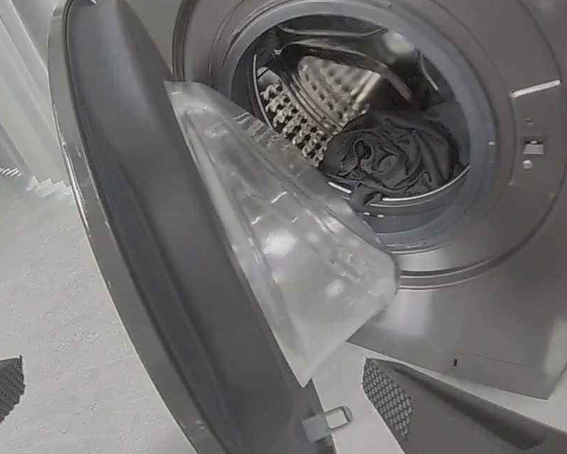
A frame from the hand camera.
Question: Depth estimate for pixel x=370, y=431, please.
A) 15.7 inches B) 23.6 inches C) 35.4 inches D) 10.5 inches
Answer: B)

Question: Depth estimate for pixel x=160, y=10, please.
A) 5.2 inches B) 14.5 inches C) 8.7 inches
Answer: B)

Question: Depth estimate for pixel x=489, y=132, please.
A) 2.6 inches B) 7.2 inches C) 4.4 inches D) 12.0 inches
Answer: D)

